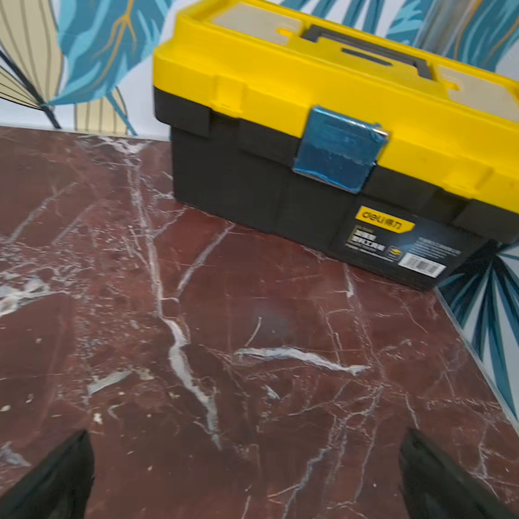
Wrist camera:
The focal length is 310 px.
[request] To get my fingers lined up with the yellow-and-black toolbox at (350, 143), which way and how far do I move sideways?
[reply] 3.4 inches right
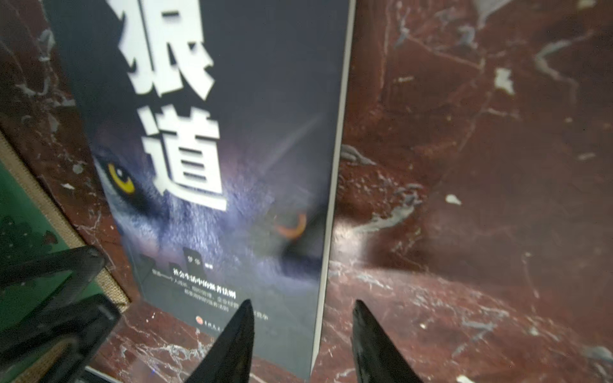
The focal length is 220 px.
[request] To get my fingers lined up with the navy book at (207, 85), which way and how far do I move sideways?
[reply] 1.5 inches left
